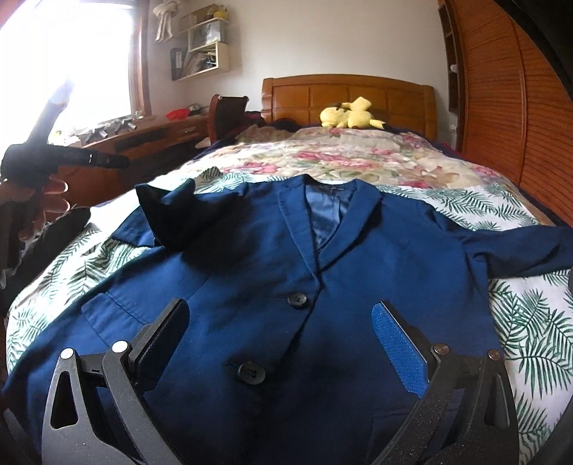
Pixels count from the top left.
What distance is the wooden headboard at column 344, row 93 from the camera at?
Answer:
Estimated at 1421 millimetres.
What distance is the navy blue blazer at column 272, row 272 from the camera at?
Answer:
Estimated at 262 millimetres.
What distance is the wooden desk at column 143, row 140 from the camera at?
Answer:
Estimated at 1136 millimetres.
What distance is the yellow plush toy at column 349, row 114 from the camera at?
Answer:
Estimated at 1349 millimetres.
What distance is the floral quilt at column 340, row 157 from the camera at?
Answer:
Estimated at 856 millimetres.
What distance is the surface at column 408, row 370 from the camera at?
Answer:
Estimated at 63 millimetres.
